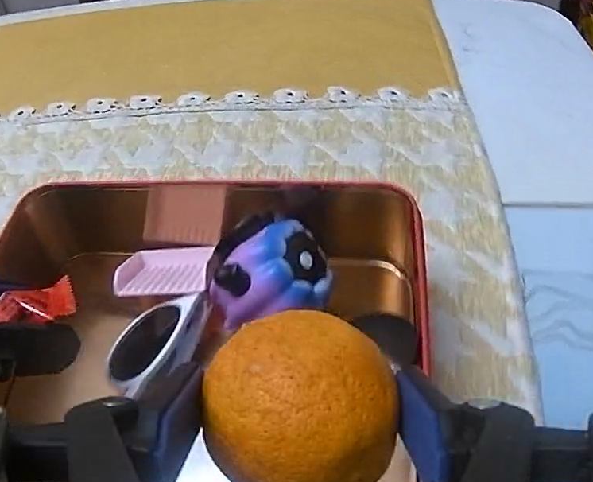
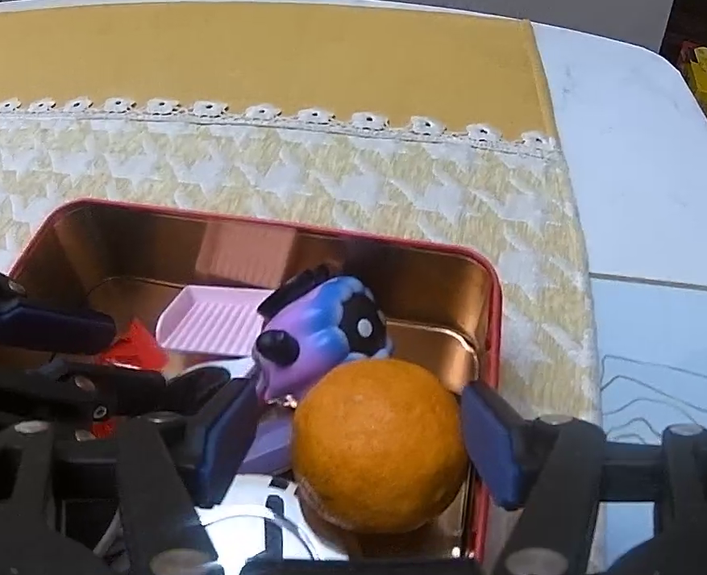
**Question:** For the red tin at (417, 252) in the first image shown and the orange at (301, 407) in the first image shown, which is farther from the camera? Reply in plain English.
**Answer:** Out of the red tin at (417, 252) in the first image shown and the orange at (301, 407) in the first image shown, the one further from the camera is the red tin.

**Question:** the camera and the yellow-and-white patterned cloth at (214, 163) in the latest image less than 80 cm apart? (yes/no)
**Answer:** Yes.

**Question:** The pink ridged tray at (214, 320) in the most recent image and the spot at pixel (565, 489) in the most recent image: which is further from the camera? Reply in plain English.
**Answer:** Between the spot at pixel (565, 489) in the most recent image and the pink ridged tray at (214, 320) in the most recent image, the one that lies farther from the camera is the pink ridged tray at (214, 320) in the most recent image.

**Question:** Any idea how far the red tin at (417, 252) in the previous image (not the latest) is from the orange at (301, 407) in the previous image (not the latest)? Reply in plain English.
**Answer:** Measured in 3D, the distance from the red tin at (417, 252) in the previous image (not the latest) to the orange at (301, 407) in the previous image (not the latest) is 11.5 cm.

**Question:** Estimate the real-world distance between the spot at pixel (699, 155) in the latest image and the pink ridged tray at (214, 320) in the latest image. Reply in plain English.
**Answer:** distance from the spot at pixel (699, 155) in the latest image to the pink ridged tray at (214, 320) in the latest image is roughly 33.2 cm

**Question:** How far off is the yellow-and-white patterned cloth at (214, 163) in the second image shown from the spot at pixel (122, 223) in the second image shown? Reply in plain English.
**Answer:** The 3D distance between the spot at pixel (122, 223) in the second image shown and the yellow-and-white patterned cloth at (214, 163) in the second image shown comes to 11.4 cm.

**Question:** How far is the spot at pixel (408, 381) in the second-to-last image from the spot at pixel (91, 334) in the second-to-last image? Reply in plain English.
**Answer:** Measured in 3D, the distance from the spot at pixel (408, 381) in the second-to-last image to the spot at pixel (91, 334) in the second-to-last image is 19.7 cm.

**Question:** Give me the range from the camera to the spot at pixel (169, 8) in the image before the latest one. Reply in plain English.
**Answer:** The estimated depth of the spot at pixel (169, 8) in the image before the latest one from the camera is 51.9 cm.

